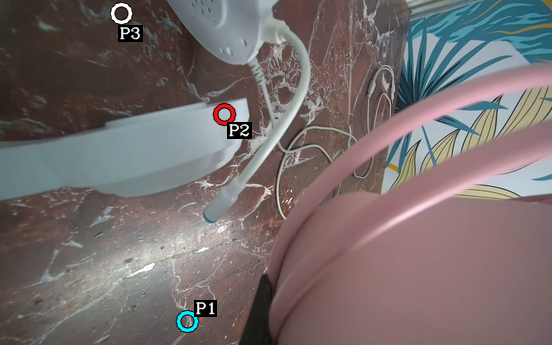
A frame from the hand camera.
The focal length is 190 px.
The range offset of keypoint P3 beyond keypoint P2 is 4.0 cm.
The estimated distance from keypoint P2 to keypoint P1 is 22.7 cm.
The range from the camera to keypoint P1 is 21.0 cm.
